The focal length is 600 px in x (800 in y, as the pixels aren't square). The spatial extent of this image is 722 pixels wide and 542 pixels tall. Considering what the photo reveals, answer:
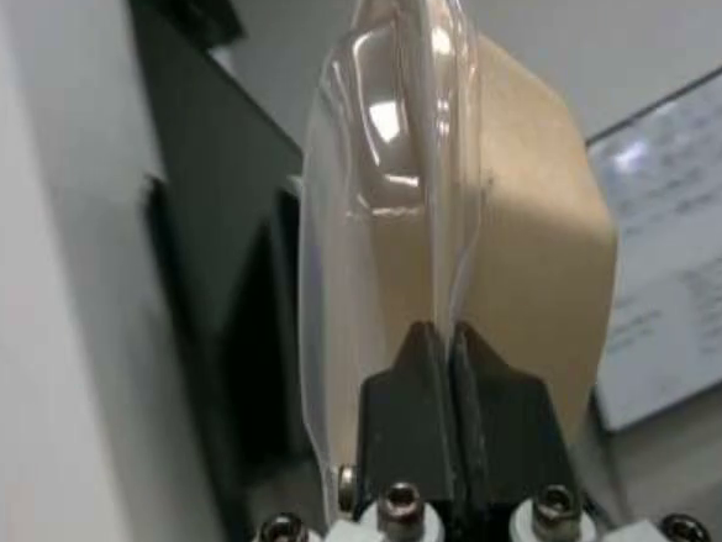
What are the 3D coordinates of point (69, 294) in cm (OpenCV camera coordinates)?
(-42.8, 2.7, 89.4)

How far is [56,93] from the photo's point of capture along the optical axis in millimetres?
1023

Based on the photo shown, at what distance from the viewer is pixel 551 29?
2.522 meters

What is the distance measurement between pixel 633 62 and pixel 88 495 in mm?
2356

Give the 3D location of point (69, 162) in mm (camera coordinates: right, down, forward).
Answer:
(-469, -130, 993)

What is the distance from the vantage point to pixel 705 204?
7.307ft

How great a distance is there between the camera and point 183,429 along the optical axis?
103.3 centimetres

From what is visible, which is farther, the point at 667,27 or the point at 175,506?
the point at 667,27

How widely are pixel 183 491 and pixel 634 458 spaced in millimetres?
2068

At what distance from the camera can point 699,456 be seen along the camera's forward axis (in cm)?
236.4

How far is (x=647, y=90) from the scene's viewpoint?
240.9 centimetres

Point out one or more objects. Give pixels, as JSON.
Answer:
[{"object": "dish", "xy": [489, 224]}]

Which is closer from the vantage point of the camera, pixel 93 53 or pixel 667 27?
pixel 93 53

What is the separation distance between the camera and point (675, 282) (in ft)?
7.338

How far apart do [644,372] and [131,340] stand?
1.953m

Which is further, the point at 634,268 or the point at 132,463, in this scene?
the point at 634,268

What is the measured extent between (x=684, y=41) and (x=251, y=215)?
2086 mm

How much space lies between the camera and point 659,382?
2231 mm
